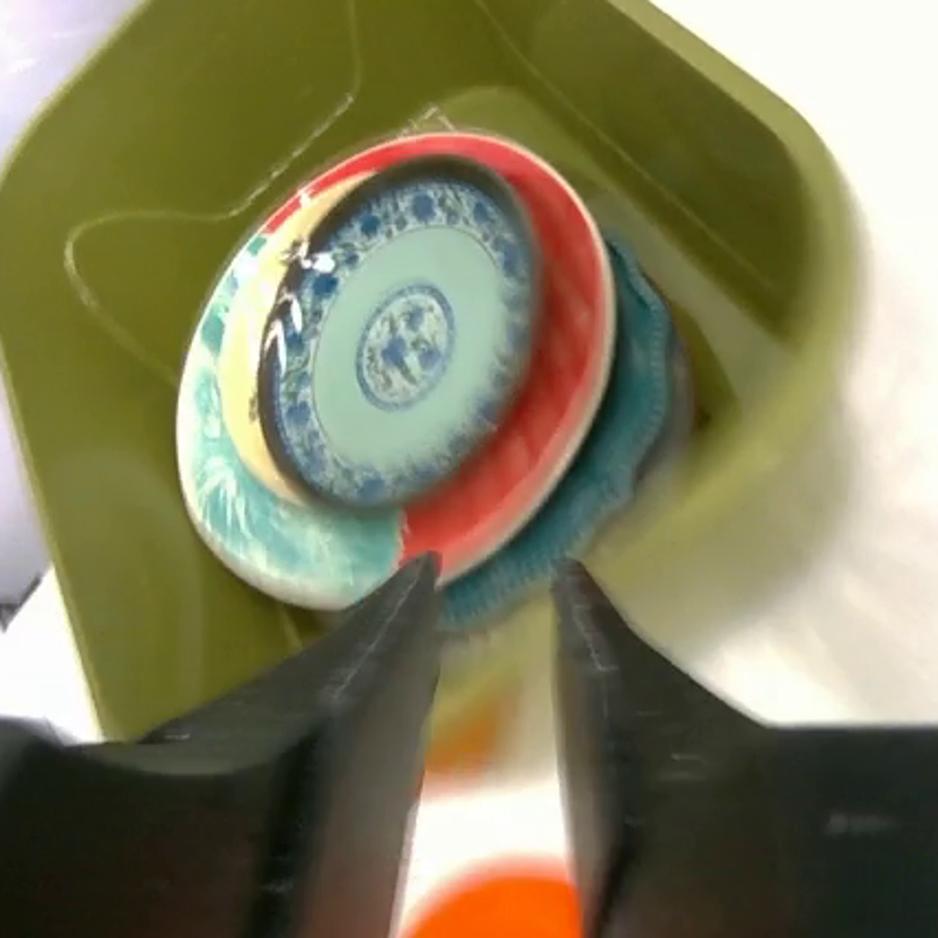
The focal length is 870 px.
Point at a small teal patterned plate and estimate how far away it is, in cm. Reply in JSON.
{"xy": [401, 326], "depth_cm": 35.7}
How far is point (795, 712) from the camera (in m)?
0.33
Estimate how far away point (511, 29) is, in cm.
40.5
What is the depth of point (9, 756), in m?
0.04
